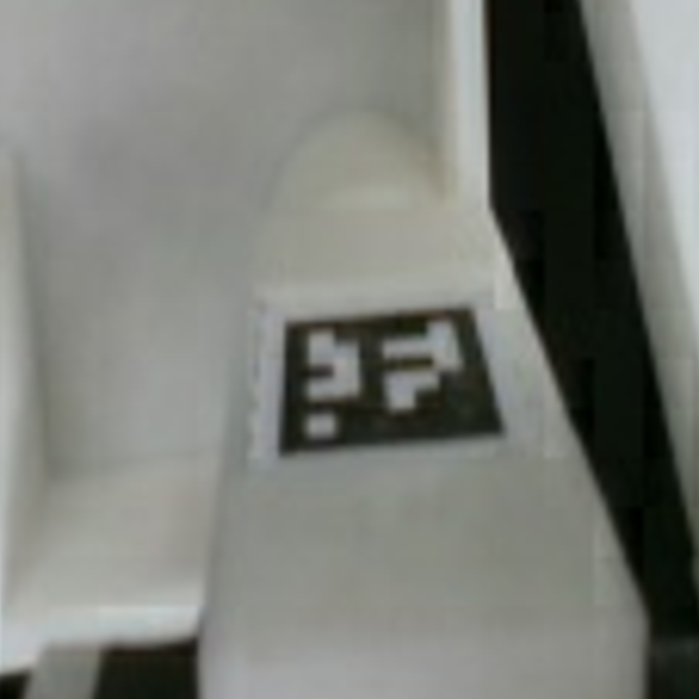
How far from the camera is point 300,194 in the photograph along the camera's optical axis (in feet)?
0.448

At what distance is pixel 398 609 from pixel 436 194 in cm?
6.4

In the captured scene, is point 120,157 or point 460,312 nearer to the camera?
point 460,312

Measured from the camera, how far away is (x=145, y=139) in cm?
14.8

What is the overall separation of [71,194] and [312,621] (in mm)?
96

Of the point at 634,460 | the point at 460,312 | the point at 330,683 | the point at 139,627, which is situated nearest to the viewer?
the point at 330,683

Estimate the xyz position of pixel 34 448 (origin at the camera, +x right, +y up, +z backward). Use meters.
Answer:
(-0.048, -0.008, -0.151)

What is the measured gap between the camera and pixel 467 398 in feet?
0.264

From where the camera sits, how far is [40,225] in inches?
5.89

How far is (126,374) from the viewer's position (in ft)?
0.508

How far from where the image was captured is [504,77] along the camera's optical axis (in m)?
0.150

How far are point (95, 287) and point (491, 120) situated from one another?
0.208ft

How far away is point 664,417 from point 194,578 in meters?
0.078

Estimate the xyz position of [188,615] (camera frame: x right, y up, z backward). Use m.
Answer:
(-0.022, -0.020, -0.134)

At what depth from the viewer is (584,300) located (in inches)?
6.22

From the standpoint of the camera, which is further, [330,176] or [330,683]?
[330,176]

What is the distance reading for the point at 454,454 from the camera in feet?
0.245

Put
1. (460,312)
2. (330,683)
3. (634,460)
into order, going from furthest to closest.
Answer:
(634,460) → (460,312) → (330,683)

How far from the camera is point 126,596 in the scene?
0.442 ft

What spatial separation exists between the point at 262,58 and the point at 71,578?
1.97 inches

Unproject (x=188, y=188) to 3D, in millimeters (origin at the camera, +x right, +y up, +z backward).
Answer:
(-25, 14, -149)

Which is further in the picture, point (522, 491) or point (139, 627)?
point (139, 627)
